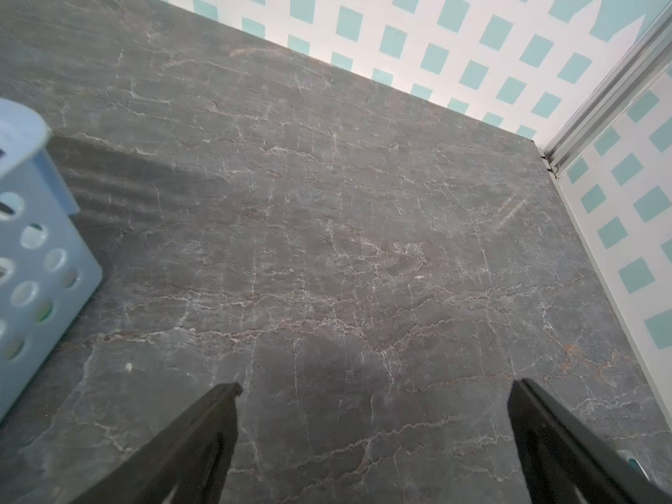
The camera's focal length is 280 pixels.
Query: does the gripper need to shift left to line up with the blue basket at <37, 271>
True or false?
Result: true
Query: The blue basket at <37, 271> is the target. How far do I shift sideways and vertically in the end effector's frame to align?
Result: 125 millimetres left and 33 millimetres up
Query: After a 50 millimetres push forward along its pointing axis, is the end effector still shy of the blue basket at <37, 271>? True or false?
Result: false
